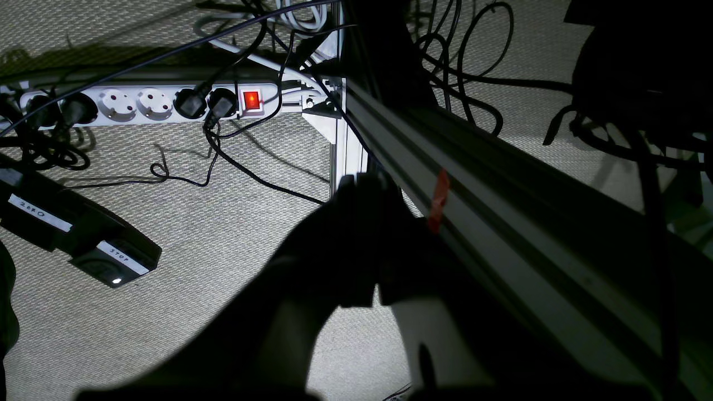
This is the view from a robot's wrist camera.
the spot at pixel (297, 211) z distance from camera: 0.729 metres.
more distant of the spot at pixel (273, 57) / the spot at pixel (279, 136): The spot at pixel (279, 136).
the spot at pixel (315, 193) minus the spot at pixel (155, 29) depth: 0.231 metres.
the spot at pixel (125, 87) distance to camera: 0.469 metres.
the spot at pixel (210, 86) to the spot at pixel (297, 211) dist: 0.335 metres.
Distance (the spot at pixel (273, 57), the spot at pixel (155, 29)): 0.200 metres.
